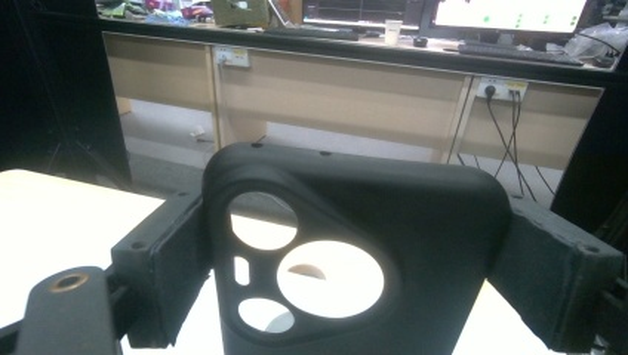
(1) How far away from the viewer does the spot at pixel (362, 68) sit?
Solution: ~141 cm
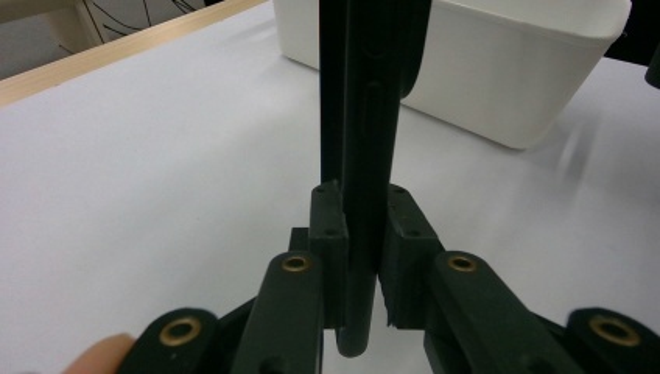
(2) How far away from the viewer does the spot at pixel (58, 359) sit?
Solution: ~16 cm
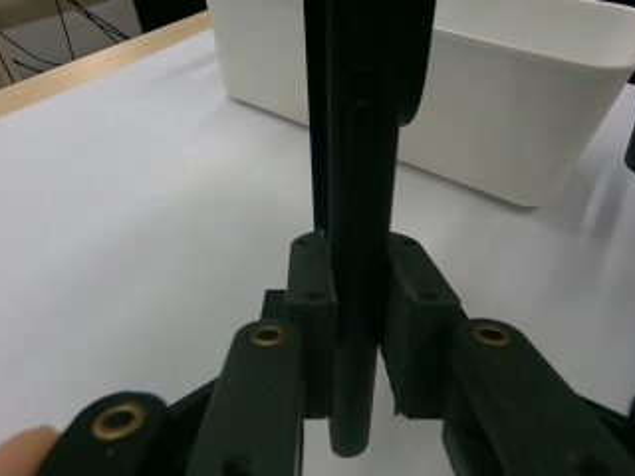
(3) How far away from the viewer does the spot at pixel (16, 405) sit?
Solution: ~18 cm
